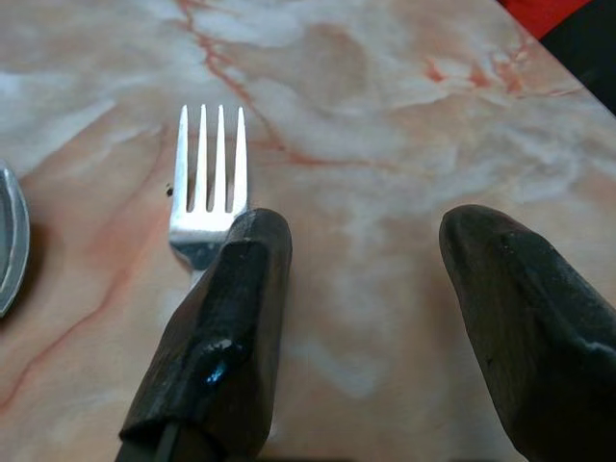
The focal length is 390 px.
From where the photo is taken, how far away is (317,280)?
117 millimetres

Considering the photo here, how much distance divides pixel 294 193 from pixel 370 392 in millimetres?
67

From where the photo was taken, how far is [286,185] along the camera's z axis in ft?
0.448

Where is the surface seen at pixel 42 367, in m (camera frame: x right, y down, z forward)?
(-0.063, 0.034, 0.093)

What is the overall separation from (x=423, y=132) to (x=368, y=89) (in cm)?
3.3

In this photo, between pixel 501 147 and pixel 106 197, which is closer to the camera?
pixel 106 197

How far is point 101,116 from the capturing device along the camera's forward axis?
0.143m

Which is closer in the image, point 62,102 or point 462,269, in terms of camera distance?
point 462,269

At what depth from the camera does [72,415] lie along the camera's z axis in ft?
0.288

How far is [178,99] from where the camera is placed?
154 mm

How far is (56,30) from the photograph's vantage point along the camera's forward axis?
17.0 centimetres

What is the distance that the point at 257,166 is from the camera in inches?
5.48

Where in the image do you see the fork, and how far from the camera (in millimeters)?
[200, 223], 111 millimeters

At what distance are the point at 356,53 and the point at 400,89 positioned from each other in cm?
3.1

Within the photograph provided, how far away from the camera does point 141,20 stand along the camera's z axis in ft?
0.599

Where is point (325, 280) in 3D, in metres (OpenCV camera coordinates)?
(0.005, 0.016, 0.117)

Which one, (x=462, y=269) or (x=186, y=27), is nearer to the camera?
(x=462, y=269)

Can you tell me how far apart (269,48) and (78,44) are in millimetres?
82
